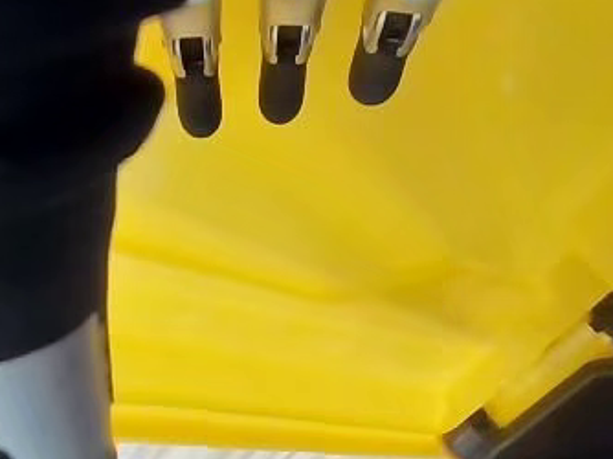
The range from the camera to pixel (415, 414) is 32.0 centimeters.
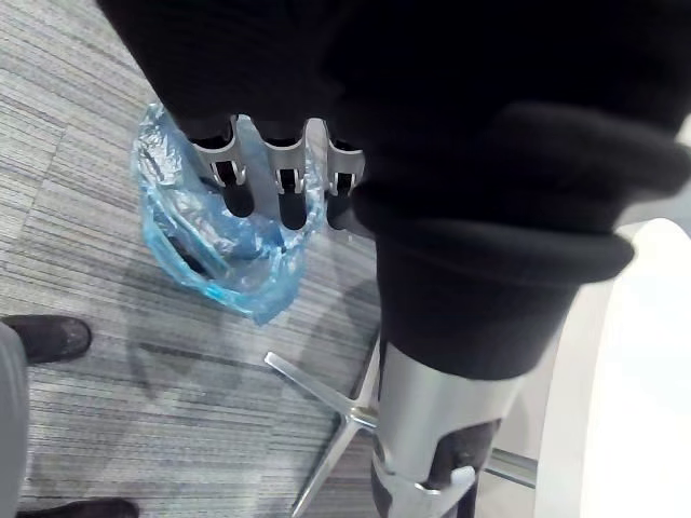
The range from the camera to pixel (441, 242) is 5.0 centimeters.
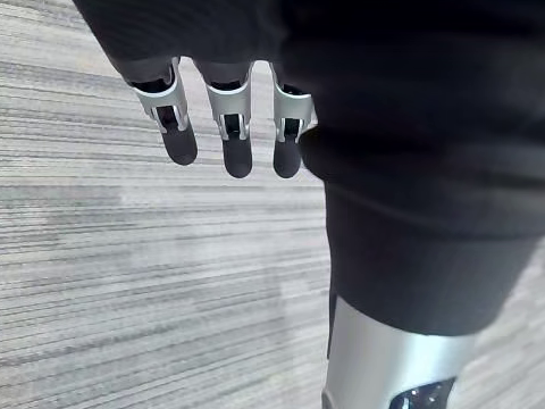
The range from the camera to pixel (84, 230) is 52.0 centimeters.
